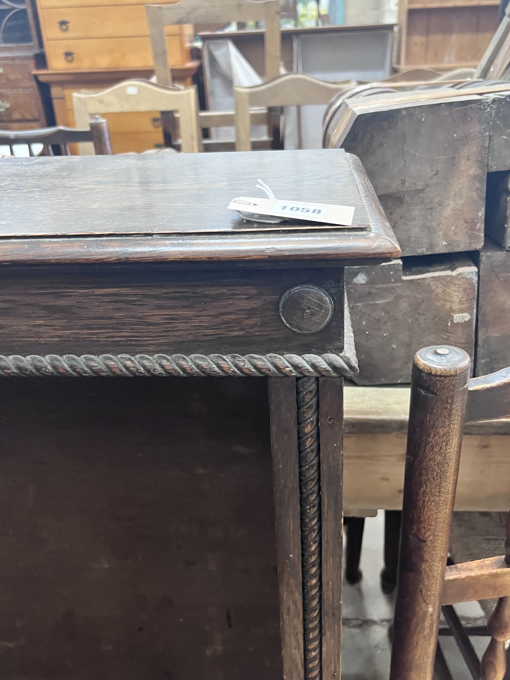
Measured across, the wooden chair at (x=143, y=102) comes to 38 cm.
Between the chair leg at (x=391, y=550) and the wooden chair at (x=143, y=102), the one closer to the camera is the chair leg.
